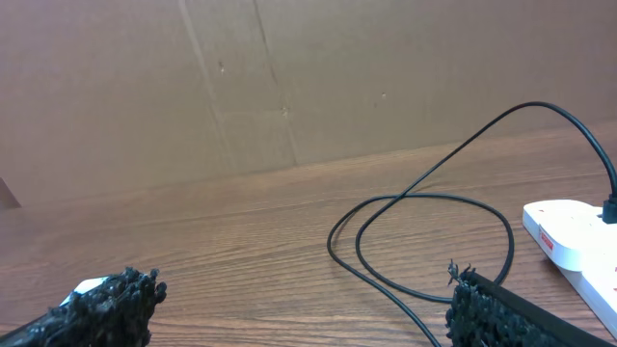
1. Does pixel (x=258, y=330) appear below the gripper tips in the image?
yes
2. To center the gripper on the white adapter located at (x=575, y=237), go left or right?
right
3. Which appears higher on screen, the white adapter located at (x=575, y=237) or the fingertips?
the white adapter located at (x=575, y=237)
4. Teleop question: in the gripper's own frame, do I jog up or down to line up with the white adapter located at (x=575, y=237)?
down
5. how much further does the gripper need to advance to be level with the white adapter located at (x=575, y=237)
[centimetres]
15.5
